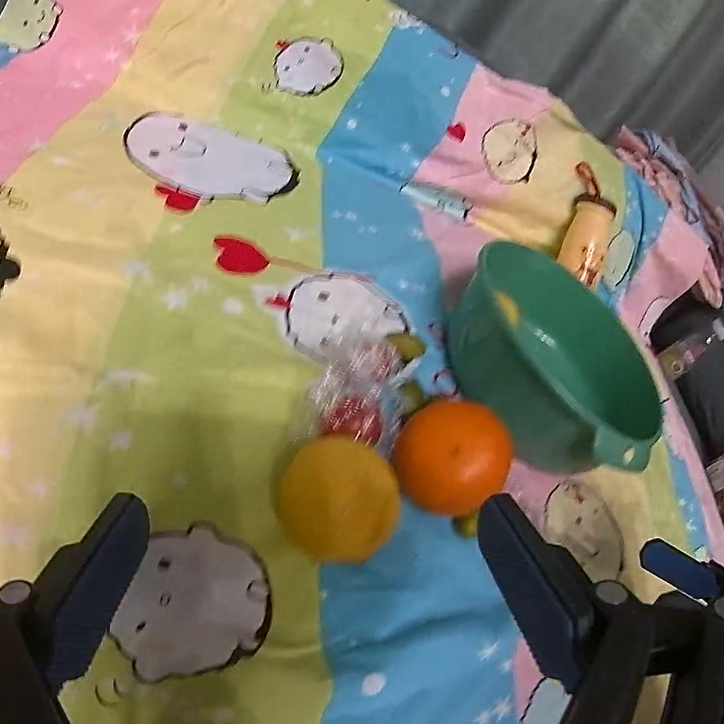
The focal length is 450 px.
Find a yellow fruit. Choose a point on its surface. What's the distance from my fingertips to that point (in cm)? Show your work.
Where the fingertips would meet: at (318, 494), depth ≈ 13.1 cm
Yellow fruit: at (337, 497), depth ≈ 18.0 cm
Ahead = object depth - fingertip depth = 18.0 - 13.1 = 4.9 cm
Right of the fingertips ≈ 0.8 cm
Down from the fingertips ≈ 1.5 cm
Distance = √(ahead² + right² + down²) = √(4.9² + 0.8² + 1.5²) = 5.2 cm
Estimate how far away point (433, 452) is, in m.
0.22
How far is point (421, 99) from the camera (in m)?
0.45
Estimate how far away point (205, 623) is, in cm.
15.9
